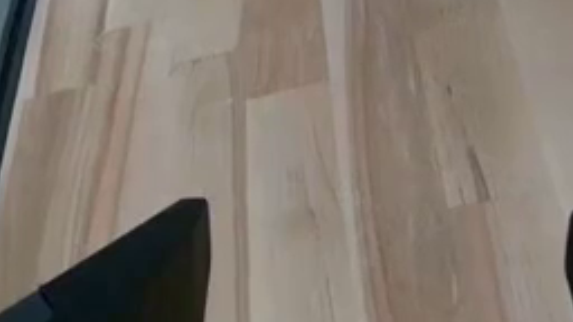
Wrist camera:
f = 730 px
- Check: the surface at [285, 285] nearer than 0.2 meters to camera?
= Nope
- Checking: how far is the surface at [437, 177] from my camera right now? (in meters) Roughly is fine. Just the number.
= 0.31
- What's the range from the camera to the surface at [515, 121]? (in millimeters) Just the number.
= 309
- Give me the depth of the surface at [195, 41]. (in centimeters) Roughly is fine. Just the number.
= 40
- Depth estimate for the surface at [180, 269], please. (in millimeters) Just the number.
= 90
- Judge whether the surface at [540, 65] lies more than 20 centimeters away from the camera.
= Yep
